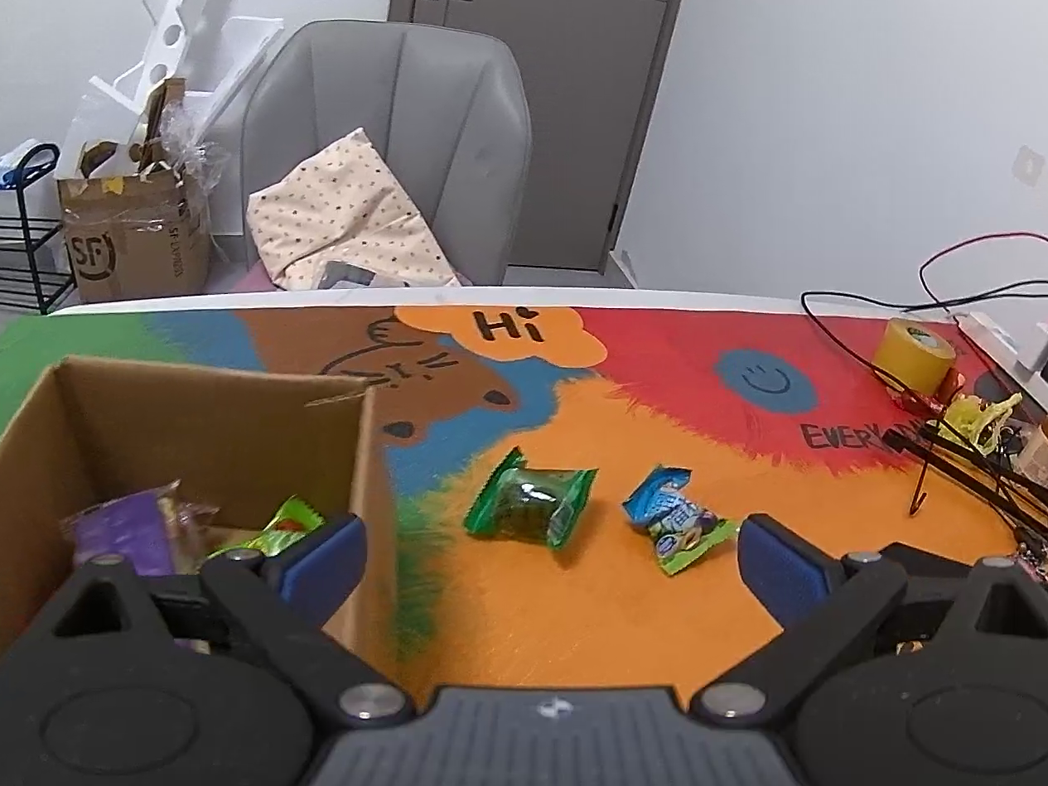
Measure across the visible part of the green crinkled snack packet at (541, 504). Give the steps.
Real size ≈ 5.4 cm
Edge pixels: (481, 489), (581, 515)
Size in pixels = √((581 − 481)² + (515 − 489)²) = 103 px
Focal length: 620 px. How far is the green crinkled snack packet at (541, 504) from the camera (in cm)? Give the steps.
Distance = focal length × real size ÷ size in pixels = 620 × 5.4 ÷ 103 = 32.5 cm
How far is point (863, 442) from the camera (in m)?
0.460
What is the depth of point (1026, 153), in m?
0.705
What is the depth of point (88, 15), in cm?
118.3
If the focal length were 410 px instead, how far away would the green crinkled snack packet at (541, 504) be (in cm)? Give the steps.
Distance = focal length × real size ÷ size in pixels = 410 × 5.4 ÷ 103 = 21.5 cm
